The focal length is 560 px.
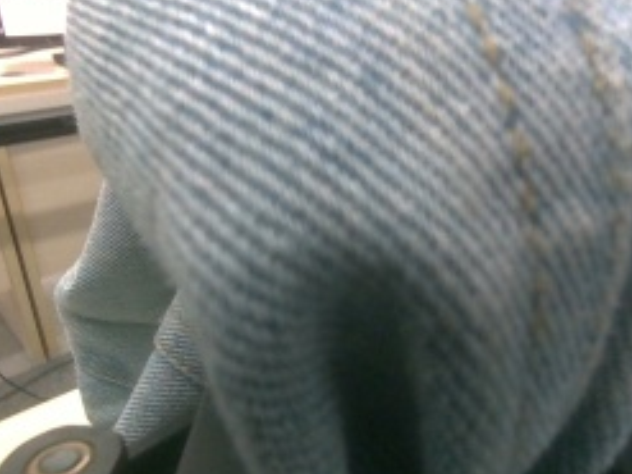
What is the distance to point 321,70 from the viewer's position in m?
0.05

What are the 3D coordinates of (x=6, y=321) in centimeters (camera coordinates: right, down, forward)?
(-77.2, 21.1, 142.3)

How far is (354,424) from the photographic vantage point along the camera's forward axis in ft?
0.20

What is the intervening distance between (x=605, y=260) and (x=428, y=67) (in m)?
0.03

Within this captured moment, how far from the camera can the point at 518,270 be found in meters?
0.05

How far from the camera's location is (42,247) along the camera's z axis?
4.691 ft

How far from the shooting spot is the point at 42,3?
1.41 metres

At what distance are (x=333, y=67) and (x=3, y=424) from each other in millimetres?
496

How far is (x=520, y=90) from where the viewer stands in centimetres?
5.0

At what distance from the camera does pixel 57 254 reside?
1.46 m

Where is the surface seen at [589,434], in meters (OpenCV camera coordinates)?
(0.031, 0.022, 0.061)

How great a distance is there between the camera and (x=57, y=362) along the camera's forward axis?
1.50 meters

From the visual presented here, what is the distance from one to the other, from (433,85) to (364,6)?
10 mm

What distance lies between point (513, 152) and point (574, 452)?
0.04 metres

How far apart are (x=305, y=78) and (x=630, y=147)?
0.03m

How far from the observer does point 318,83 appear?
0.167 ft

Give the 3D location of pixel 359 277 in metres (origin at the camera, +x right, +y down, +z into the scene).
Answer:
(0.004, 0.004, 0.052)
